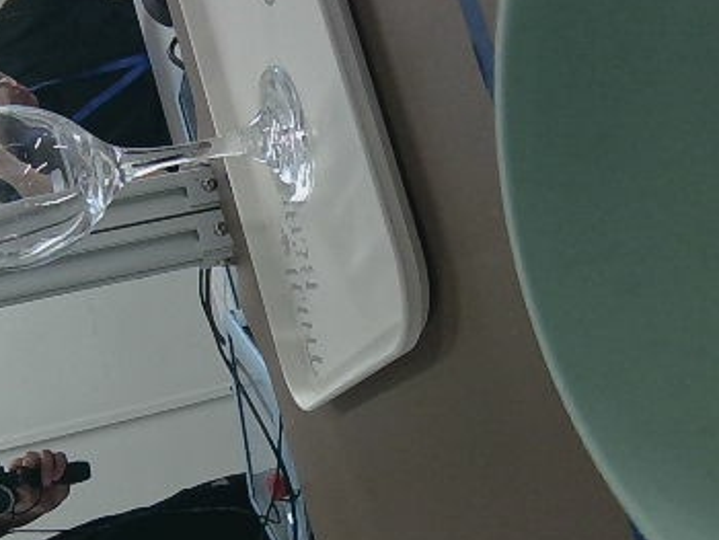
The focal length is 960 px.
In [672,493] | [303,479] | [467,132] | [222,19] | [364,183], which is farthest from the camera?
[303,479]

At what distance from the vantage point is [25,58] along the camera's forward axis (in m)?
1.433

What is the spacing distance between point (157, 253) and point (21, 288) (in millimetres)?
93

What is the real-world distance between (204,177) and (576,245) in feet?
1.658

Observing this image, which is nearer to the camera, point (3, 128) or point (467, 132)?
point (467, 132)

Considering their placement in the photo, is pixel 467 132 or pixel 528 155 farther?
pixel 467 132

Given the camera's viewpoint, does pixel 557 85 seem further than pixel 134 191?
No

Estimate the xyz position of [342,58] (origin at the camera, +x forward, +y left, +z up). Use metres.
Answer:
(0.375, 0.007, 0.080)

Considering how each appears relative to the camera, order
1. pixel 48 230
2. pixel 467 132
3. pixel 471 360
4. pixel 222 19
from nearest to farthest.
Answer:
1. pixel 467 132
2. pixel 471 360
3. pixel 48 230
4. pixel 222 19

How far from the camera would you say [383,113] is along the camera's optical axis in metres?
0.378

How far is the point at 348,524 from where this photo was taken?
1.790 feet

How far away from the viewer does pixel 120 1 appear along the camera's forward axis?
1488 millimetres

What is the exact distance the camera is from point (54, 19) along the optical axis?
145.9cm

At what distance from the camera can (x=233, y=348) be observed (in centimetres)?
114.9

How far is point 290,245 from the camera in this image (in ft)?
1.741

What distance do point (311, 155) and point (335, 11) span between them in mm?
95

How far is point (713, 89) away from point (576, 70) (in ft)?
0.079

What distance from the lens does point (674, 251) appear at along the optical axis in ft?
0.588

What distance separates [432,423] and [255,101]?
0.753 ft

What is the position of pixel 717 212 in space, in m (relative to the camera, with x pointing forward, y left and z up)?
(0.180, -0.064, 0.010)

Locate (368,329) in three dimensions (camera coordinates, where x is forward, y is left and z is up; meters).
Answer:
(0.435, -0.004, -0.027)

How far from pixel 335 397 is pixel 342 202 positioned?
0.422 ft

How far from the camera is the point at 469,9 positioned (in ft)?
0.981
